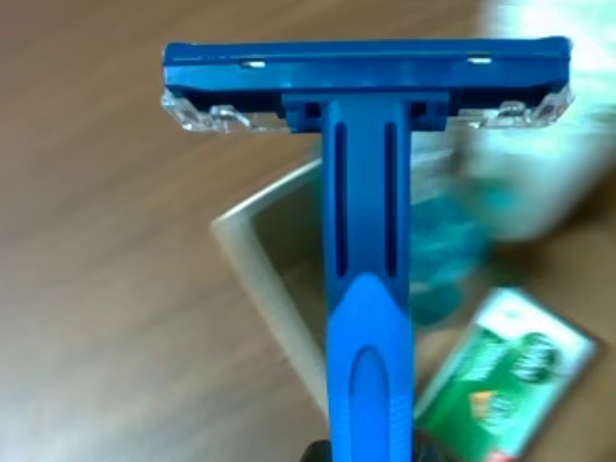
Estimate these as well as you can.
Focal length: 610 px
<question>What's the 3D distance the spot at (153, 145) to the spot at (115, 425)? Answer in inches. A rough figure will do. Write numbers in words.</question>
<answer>seven inches</answer>
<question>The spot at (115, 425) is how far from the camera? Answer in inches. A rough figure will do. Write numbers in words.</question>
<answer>fourteen inches</answer>
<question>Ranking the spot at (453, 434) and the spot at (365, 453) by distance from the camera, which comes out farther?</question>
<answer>the spot at (453, 434)</answer>
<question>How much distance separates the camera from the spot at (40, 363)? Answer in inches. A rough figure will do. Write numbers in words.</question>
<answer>fourteen inches</answer>
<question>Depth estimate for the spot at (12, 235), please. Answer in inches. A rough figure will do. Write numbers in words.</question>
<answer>sixteen inches</answer>
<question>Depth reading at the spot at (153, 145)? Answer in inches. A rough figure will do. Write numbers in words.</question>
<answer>sixteen inches</answer>
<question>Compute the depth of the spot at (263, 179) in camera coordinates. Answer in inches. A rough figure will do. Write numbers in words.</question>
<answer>fifteen inches</answer>
